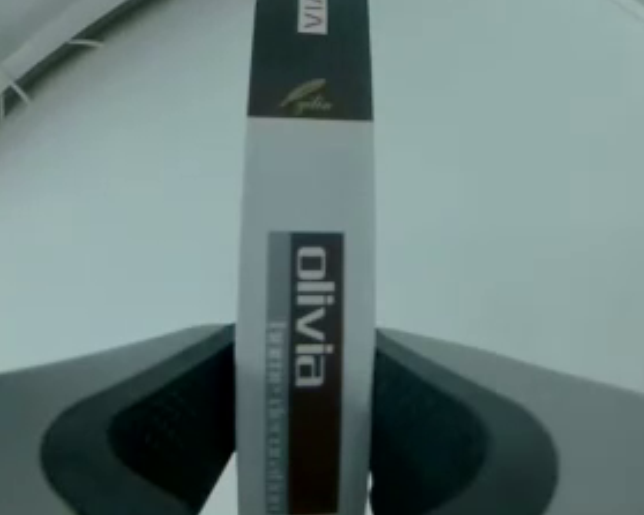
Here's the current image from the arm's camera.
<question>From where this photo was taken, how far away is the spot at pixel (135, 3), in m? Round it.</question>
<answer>I'd estimate 1.08 m.</answer>
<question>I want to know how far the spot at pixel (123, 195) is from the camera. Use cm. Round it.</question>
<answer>It's 85 cm away.</answer>
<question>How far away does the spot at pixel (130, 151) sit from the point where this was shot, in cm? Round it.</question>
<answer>Close to 89 cm.</answer>
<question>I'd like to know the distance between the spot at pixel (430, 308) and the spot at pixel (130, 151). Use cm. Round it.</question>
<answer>Close to 89 cm.</answer>
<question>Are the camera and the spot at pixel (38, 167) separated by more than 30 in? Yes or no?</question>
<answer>Yes.</answer>
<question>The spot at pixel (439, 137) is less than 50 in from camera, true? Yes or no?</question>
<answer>Yes.</answer>
